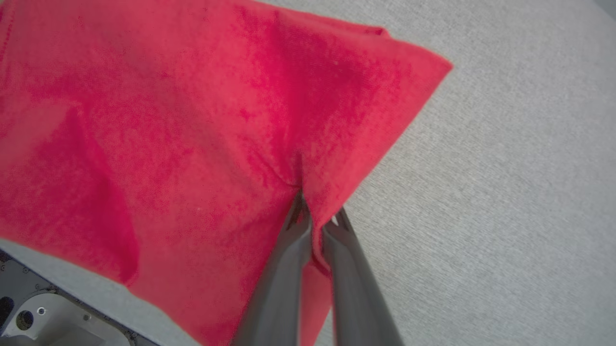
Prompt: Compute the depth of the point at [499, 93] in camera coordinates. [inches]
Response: about 7 in

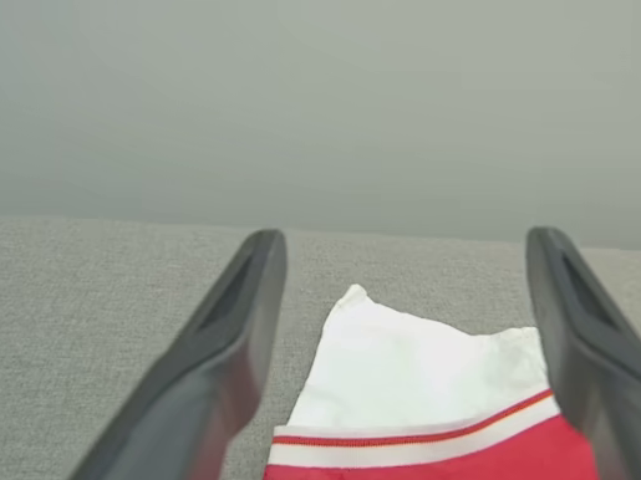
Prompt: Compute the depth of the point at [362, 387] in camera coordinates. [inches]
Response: about 12 in

